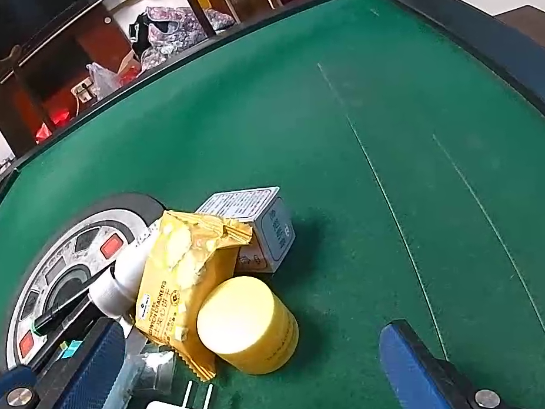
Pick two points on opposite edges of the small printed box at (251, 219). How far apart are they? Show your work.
Real span ≈ 4.9 cm
Edge pixels: (233, 190), (280, 263)
Span in the image = √((280 - 233)² + (263 - 190)²) = 87 px
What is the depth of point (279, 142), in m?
0.281
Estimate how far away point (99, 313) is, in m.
0.237
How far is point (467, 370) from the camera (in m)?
0.125
